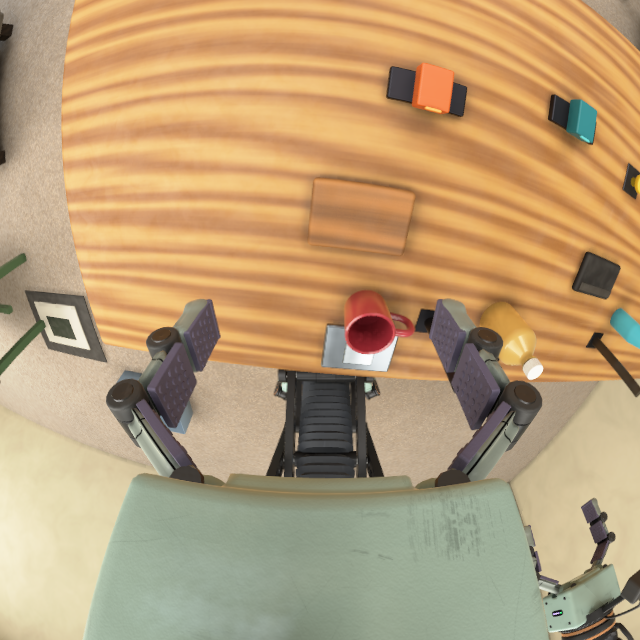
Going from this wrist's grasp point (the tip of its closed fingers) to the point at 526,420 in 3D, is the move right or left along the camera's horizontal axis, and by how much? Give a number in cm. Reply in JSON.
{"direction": "right", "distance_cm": 6.4}

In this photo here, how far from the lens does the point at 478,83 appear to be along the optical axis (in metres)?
0.253

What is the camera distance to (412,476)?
223.9 centimetres

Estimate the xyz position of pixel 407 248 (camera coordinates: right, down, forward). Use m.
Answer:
(0.121, -0.099, 0.390)

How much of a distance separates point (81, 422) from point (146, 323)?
8.930ft

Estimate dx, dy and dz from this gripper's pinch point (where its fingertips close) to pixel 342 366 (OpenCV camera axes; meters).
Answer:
(0.036, 0.081, 0.360)

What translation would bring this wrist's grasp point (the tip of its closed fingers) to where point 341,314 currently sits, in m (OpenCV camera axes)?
(0.031, -0.007, 0.312)

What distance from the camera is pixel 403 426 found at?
180.9 cm

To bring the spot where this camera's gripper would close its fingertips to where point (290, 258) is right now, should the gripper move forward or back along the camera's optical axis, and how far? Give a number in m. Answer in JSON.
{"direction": "forward", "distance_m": 0.263}

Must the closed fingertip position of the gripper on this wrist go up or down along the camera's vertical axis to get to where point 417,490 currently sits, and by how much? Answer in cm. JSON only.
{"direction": "down", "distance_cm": 3.3}

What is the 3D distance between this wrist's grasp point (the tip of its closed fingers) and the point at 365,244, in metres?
0.256

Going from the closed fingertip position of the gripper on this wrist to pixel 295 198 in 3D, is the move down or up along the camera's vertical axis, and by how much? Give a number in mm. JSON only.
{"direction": "up", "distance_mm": 154}

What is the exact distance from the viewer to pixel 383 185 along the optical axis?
0.343m

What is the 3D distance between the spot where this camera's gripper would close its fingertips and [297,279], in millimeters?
288

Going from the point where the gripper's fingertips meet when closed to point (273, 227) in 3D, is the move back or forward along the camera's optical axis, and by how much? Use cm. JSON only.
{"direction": "forward", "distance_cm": 23.8}

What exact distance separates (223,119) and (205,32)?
0.134m

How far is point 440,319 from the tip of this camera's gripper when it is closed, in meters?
0.054

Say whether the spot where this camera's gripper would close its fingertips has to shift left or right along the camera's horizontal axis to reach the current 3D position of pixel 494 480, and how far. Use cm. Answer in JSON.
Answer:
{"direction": "right", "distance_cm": 3.2}

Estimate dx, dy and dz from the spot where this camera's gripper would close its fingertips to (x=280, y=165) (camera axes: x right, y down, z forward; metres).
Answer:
(-0.051, -0.191, 0.192)

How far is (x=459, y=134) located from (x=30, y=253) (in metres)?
2.104
